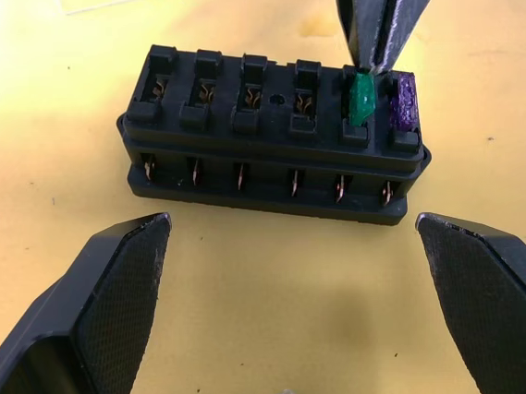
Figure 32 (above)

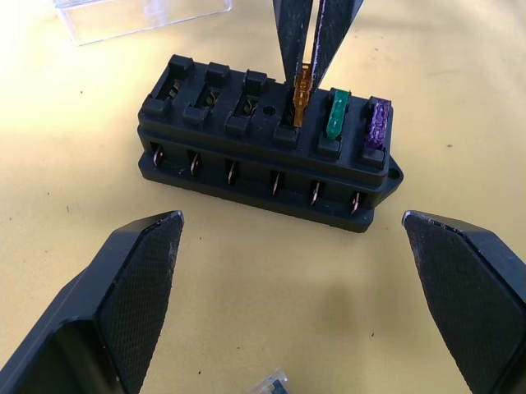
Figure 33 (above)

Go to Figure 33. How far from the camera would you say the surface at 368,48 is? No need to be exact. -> 7 in.
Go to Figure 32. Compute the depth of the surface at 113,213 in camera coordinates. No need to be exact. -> 5 in.
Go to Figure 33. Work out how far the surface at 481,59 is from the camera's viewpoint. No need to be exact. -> 7 in.
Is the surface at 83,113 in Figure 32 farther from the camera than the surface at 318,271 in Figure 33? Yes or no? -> Yes.
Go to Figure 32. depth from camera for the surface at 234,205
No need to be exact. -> 5 in.
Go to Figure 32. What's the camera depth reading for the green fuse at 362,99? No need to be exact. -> 4 in.
